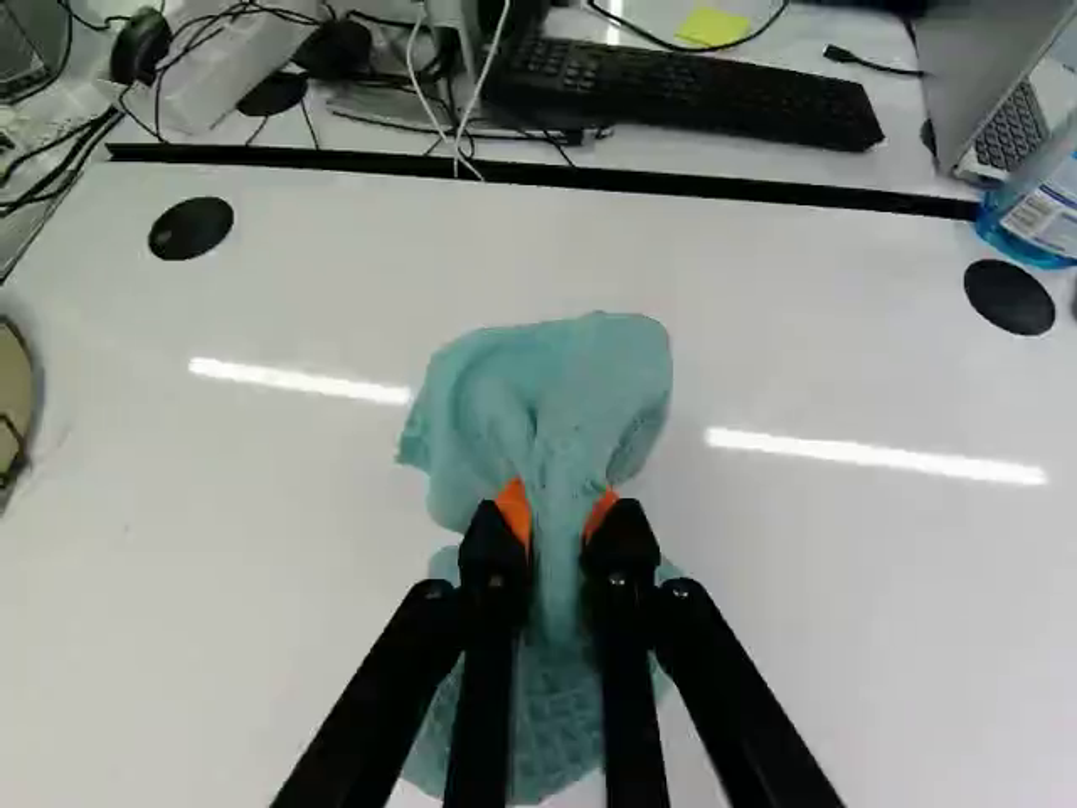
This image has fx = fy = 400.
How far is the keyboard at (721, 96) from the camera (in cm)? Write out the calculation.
True span ≈ 42.8 cm
Edge pixels: (492, 74), (872, 112)
Span in the image = sqrt((872 - 492)^2 + (112 - 74)^2) = 382 px
Distance = focal length * true span / span in the image = 400 * 42.8 / 382 = 44.8 cm
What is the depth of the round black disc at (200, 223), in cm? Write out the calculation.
True span ≈ 8.7 cm
Edge pixels: (152, 248), (230, 209)
Span in the image = sqrt((230 - 152)^2 + (248 - 209)^2) = 87 px
Distance = focal length * true span / span in the image = 400 * 8.7 / 87 = 40.0 cm
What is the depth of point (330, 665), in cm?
26.6
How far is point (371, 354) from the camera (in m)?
0.357
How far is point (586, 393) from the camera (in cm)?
14.4
